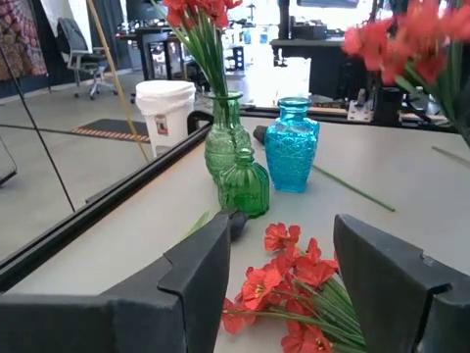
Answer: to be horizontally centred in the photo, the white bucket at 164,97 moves right.
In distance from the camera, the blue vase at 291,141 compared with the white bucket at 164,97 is closer.
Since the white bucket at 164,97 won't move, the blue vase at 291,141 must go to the left in the image to meet it.
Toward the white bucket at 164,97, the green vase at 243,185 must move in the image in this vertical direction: up.
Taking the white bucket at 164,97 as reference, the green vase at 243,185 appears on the right side in the photo.
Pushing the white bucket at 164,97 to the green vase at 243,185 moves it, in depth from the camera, closer
